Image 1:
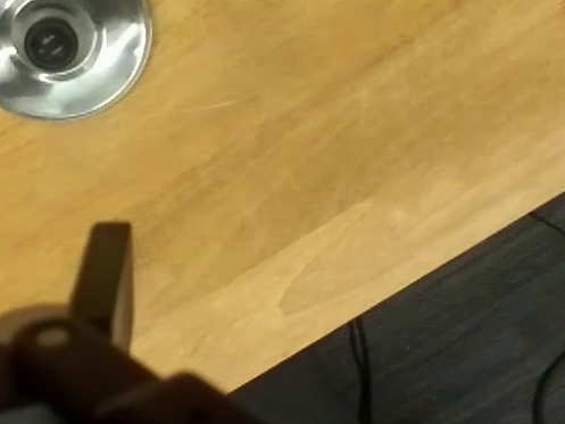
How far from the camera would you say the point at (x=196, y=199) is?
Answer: Around 46.4 cm.
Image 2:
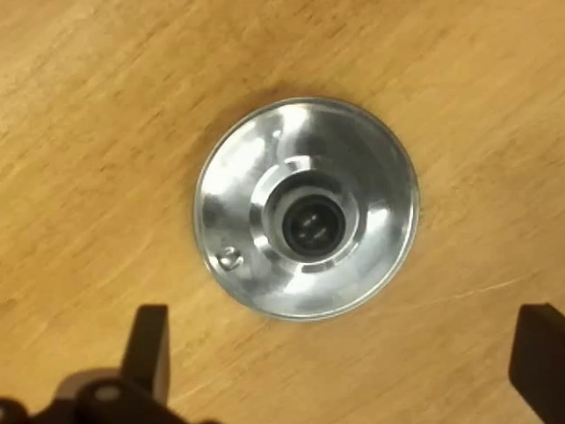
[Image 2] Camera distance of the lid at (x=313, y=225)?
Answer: Around 25.4 cm.
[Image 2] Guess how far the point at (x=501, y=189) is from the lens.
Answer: Around 29.1 cm.
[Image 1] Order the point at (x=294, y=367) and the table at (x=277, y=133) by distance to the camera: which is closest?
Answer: The table at (x=277, y=133).
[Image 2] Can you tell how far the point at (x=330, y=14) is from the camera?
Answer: Around 26.7 cm.
